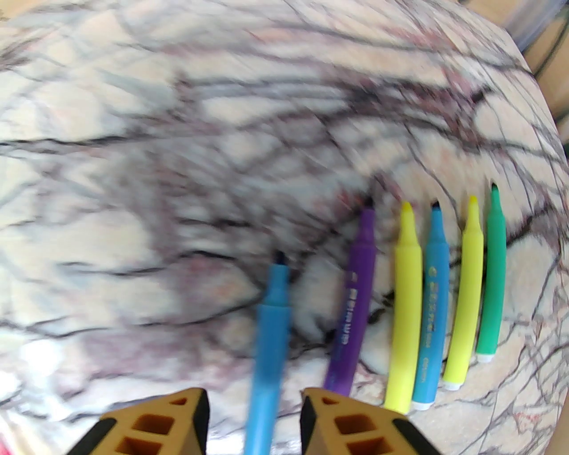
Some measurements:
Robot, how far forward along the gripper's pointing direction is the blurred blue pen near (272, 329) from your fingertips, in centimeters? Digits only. 4.0
